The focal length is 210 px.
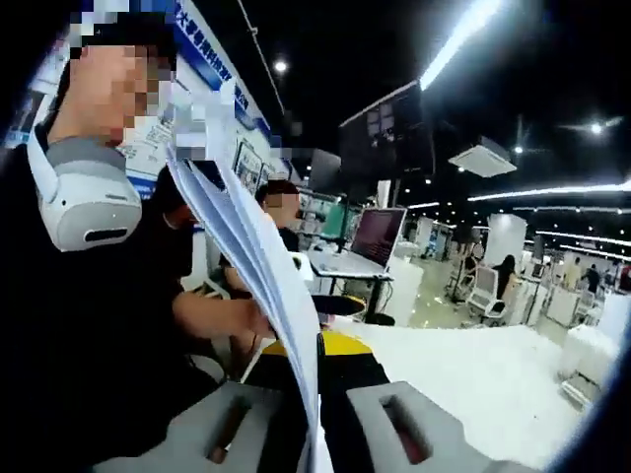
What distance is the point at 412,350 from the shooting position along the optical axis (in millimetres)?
461

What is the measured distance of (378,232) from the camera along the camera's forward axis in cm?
82.5

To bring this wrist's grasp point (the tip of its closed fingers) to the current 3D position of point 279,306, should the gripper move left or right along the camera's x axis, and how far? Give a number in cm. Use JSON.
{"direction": "left", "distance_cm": 2.3}

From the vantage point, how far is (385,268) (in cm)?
70.8

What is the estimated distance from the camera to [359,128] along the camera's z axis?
873mm

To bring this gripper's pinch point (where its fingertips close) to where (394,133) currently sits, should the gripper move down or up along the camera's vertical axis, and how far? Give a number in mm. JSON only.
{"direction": "up", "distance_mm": 456}

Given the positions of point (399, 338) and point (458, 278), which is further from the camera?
point (458, 278)

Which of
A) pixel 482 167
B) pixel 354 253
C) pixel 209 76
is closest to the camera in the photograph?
pixel 354 253

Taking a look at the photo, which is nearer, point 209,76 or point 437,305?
point 209,76

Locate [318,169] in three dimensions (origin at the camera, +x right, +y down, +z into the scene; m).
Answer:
(0.023, -0.560, 1.613)

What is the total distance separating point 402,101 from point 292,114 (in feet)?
11.05

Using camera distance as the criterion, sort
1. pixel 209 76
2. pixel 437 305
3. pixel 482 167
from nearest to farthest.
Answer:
pixel 209 76, pixel 482 167, pixel 437 305

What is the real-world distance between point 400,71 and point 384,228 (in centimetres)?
218.7

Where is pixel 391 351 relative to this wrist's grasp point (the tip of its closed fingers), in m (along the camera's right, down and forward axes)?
(0.184, 0.234, 0.327)

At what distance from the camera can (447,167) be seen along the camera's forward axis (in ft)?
11.78

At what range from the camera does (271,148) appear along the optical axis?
3.66 metres

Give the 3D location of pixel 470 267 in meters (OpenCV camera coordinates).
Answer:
(2.708, 0.495, 2.876)

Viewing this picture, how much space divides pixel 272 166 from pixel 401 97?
3707 mm

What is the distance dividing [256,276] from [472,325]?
362.8 cm

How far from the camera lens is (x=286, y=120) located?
357.5 cm

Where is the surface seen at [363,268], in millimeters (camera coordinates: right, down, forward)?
(175, 109, 754)

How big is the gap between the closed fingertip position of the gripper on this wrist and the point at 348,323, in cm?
51.3

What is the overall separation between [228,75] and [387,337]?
2526 mm

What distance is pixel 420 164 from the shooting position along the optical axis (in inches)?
23.50

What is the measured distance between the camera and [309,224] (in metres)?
5.39

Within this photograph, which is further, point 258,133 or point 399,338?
point 258,133

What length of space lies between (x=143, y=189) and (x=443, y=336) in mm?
1802
